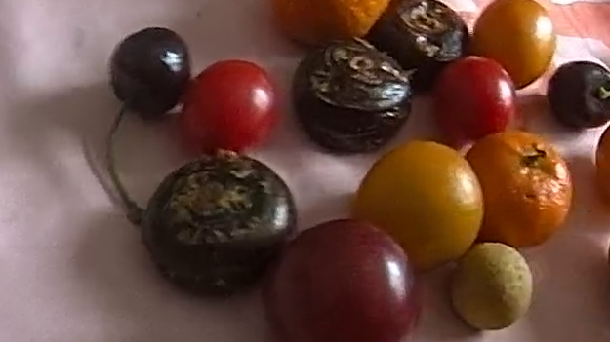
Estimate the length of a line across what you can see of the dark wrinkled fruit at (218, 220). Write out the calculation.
Real size ≈ 4.0 cm
Edges: (174, 282), (260, 163)
Size in the image = sqrt((260 - 174)^2 + (282 - 163)^2) = 147 px
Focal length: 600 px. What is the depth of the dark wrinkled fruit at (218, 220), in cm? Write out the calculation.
Distance = focal length * real size / size in the image = 600 * 4.0 / 147 = 16.3 cm
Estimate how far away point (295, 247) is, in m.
0.141
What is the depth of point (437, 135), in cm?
19.8
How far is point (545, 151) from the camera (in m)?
0.166
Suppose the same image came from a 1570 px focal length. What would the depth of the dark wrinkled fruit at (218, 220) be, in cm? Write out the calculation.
Distance = focal length * real size / size in the image = 1570 * 4.0 / 147 = 42.7 cm
